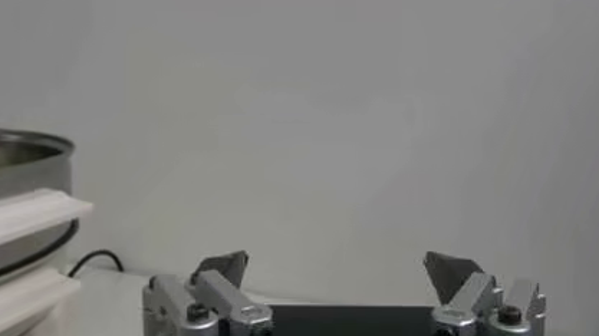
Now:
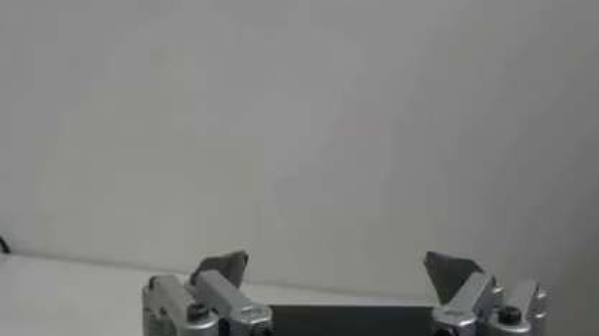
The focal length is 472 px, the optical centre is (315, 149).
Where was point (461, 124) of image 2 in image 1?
[568, 145]
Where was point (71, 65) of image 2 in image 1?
[179, 97]
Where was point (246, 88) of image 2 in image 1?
[341, 114]
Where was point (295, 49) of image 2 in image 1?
[389, 74]
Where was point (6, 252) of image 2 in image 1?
[120, 269]
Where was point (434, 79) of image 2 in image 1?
[536, 99]
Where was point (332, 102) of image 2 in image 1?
[428, 126]
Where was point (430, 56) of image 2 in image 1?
[531, 76]
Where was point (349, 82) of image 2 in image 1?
[445, 105]
